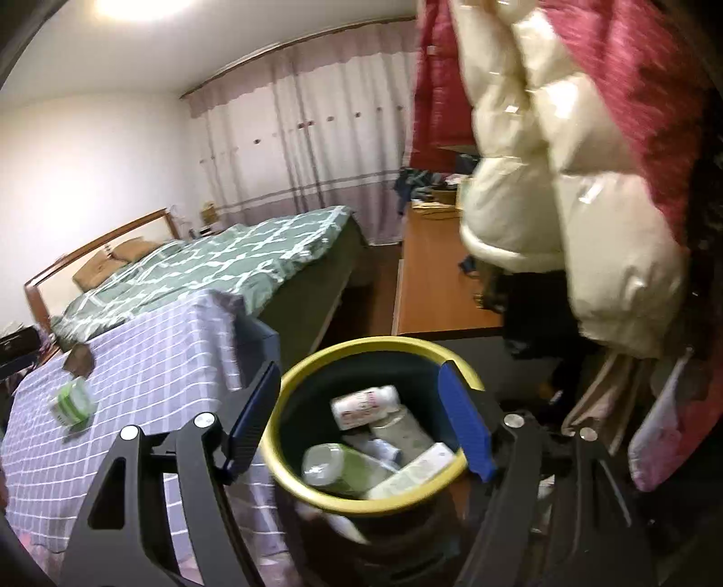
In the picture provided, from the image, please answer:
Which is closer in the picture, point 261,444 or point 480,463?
point 480,463

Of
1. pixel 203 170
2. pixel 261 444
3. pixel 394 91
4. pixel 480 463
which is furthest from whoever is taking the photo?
pixel 203 170

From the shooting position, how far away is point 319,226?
62.61 inches

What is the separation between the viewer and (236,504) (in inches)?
5.99

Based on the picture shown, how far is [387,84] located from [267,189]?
174.5 cm

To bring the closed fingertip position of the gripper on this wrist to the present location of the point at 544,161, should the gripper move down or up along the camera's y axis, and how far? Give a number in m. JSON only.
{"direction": "up", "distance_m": 0.158}

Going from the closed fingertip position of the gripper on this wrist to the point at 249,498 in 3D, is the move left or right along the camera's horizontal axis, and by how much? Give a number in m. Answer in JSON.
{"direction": "left", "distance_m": 0.092}

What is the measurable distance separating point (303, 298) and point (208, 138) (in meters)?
2.94

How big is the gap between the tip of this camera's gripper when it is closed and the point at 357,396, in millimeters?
244

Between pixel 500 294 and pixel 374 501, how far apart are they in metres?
0.50

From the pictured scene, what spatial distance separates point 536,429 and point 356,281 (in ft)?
7.48

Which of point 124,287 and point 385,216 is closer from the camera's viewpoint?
point 124,287

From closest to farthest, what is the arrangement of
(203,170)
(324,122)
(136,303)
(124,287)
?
1. (136,303)
2. (124,287)
3. (324,122)
4. (203,170)

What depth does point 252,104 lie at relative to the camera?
2425mm

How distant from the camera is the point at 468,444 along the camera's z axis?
0.08 metres

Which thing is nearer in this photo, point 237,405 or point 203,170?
point 237,405

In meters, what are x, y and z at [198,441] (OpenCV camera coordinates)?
(-0.046, 0.042, 0.062)

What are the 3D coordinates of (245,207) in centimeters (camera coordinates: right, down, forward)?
(-134.6, -104.6, 299.0)

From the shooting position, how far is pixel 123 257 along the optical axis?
1.79 m

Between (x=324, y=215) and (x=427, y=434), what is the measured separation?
174.3 centimetres

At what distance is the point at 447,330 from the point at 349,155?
2.55 metres

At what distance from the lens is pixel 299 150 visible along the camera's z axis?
8.646 ft

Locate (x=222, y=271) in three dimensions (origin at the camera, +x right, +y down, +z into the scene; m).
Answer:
(-0.649, -0.116, 1.202)

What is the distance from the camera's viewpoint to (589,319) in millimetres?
152

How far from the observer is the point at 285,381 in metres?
0.32

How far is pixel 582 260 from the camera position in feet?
0.49

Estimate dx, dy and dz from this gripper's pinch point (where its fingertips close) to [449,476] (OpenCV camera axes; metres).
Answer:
(0.071, 0.107, 0.049)
